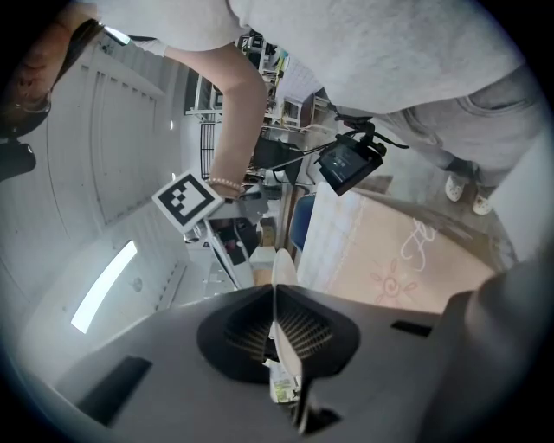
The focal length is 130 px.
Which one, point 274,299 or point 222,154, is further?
point 222,154

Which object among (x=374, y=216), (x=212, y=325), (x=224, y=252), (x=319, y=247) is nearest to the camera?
(x=212, y=325)

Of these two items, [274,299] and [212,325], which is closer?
[212,325]

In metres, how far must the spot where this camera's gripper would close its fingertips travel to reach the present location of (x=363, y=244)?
0.299

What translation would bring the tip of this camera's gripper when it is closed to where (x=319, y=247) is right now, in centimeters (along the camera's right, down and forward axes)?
(17.5, 5.4, 40.5)

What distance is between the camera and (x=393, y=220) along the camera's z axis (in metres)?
0.226

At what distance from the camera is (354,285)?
1.035 feet

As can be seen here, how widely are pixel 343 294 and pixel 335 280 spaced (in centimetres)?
5.6

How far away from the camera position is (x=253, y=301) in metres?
0.064

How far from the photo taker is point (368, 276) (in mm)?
275

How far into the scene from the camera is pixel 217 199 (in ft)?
0.510

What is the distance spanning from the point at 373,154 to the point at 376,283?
28.2 centimetres

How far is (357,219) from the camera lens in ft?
1.092

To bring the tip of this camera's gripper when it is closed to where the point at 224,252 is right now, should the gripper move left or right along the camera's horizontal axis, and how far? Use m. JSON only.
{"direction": "left", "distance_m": 0.076}

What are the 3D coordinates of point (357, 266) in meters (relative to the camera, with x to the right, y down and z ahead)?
(0.228, 0.125, 0.315)

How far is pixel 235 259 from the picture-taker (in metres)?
0.171

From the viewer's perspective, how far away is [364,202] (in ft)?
0.992

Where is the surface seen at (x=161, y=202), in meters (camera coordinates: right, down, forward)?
(-0.135, -0.021, 0.126)

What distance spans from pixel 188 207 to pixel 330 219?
0.437 m

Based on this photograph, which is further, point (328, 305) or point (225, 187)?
point (225, 187)

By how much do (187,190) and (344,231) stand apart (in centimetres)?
40.9

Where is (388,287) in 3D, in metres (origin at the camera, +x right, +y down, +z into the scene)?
(0.248, 0.147, 0.215)

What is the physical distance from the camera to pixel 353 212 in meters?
0.346

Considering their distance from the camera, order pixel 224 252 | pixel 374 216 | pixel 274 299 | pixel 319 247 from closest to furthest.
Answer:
pixel 274 299 → pixel 224 252 → pixel 374 216 → pixel 319 247

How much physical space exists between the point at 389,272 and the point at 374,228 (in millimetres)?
107

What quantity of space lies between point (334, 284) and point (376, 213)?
276mm

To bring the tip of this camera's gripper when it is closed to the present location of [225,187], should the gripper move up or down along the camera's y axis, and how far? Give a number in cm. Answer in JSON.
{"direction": "up", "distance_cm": 10.5}
